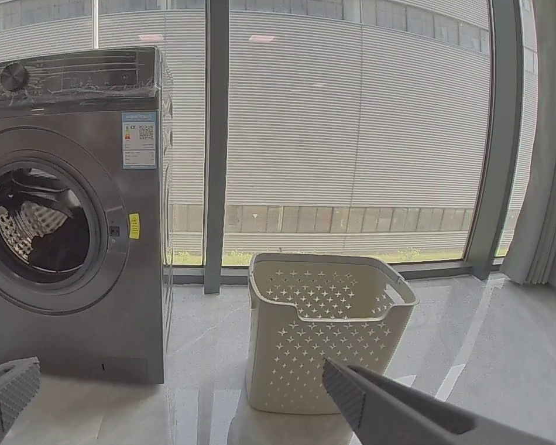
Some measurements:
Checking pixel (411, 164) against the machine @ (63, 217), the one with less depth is the machine @ (63, 217).
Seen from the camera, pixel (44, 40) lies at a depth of 841mm.
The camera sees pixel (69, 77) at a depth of 432mm.
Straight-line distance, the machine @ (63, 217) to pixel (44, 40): 888mm.
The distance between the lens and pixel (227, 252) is 1302mm.
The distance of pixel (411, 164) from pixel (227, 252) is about 929mm.
